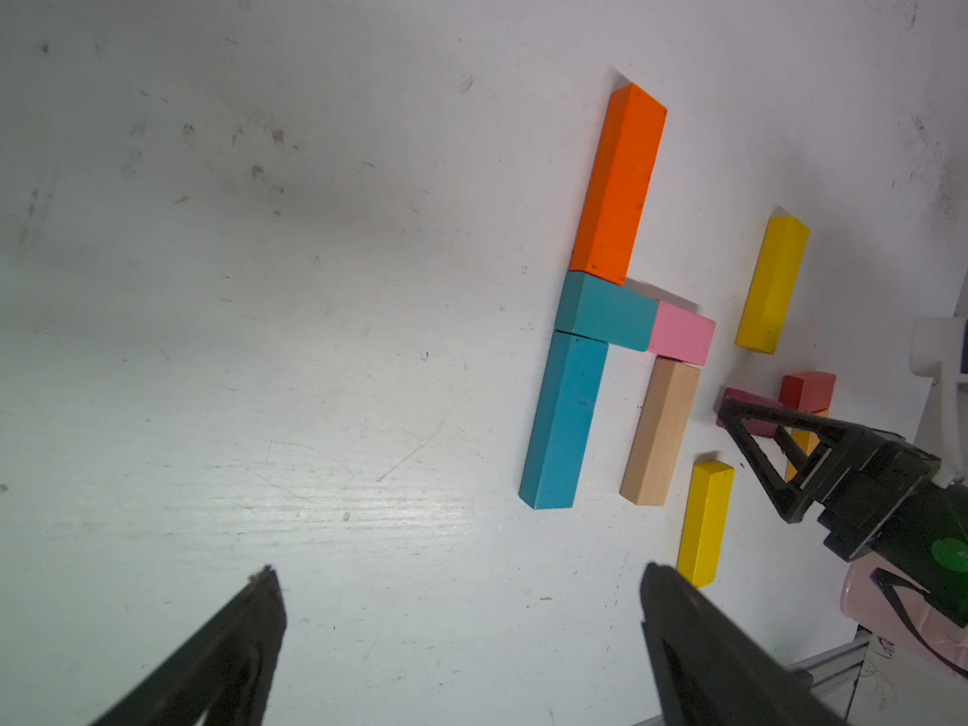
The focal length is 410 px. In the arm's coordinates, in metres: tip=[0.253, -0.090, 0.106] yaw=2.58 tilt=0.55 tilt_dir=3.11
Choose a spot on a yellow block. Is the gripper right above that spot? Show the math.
Yellow block: at (784, 243)
Going straight down, the gripper lands at: (367, 439)
Error right in the picture ≈ 0.300 m
Error up in the picture ≈ 0.084 m
Picture right, in the arm's axes = (cos(yaw), sin(yaw)) = (cos(2.58), sin(2.58)) = (-0.846, 0.533)
Picture up, in the arm's axes = (-sin(yaw), cos(yaw)) = (-0.533, -0.846)
Move = error right × picture right + error up × picture up = 0.300 × (-0.846, 0.533) + 0.084 × (-0.533, -0.846) = (-0.299, 0.089) m
Target = tip + move = (0.253, -0.090) + (-0.299, 0.089) = (-0.046, -0.001) m
Distance to move = √((-0.299)² + 0.089²) = 0.312 m
Lined up (within 0.02 m)? 0.312 ≥ 0.02, so no
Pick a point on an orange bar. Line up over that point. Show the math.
Orange bar: at (635, 117)
Going straight down, the gripper lands at: (367, 439)
Error right in the picture ≈ 0.139 m
Error up in the picture ≈ 0.138 m
Picture right, in the arm's axes = (cos(yaw), sin(yaw)) = (cos(2.58), sin(2.58)) = (-0.846, 0.533)
Picture up, in the arm's axes = (-sin(yaw), cos(yaw)) = (-0.533, -0.846)
Move = error right × picture right + error up × picture up = 0.139 × (-0.846, 0.533) + 0.138 × (-0.533, -0.846) = (-0.191, -0.043) m
Target = tip + move = (0.253, -0.090) + (-0.191, -0.043) = (0.062, -0.133) m
Distance to move = √((-0.191)² + (-0.043)²) = 0.196 m
Lined up already (within 0.02 m)? 0.196 ≥ 0.02, so no
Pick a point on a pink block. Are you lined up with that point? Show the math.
Pink block: at (683, 331)
Going straight down, the gripper lands at: (367, 439)
Error right in the picture ≈ 0.193 m
Error up in the picture ≈ 0.033 m
Picture right, in the arm's axes = (cos(yaw), sin(yaw)) = (cos(2.58), sin(2.58)) = (-0.846, 0.533)
Picture up, in the arm's axes = (-sin(yaw), cos(yaw)) = (-0.533, -0.846)
Move = error right × picture right + error up × picture up = 0.193 × (-0.846, 0.533) + 0.033 × (-0.533, -0.846) = (-0.181, 0.075) m
Target = tip + move = (0.253, -0.090) + (-0.181, 0.075) = (0.072, -0.015) m
Distance to move = √((-0.181)² + 0.075²) = 0.196 m
Lined up (within 0.02 m)? 0.196 ≥ 0.02, so no
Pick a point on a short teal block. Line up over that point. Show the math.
Short teal block: at (575, 366)
Going straight down, the gripper lands at: (367, 439)
Error right in the picture ≈ 0.107 m
Error up in the picture ≈ 0.021 m
Picture right, in the arm's axes = (cos(yaw), sin(yaw)) = (cos(2.58), sin(2.58)) = (-0.846, 0.533)
Picture up, in the arm's axes = (-sin(yaw), cos(yaw)) = (-0.533, -0.846)
Move = error right × picture right + error up × picture up = 0.107 × (-0.846, 0.533) + 0.021 × (-0.533, -0.846) = (-0.102, 0.039) m
Target = tip + move = (0.253, -0.090) + (-0.102, 0.039) = (0.151, -0.051) m
Distance to move = √((-0.102)² + 0.039²) = 0.109 m
Lined up already (within 0.02 m)? 0.109 ≥ 0.02, so no
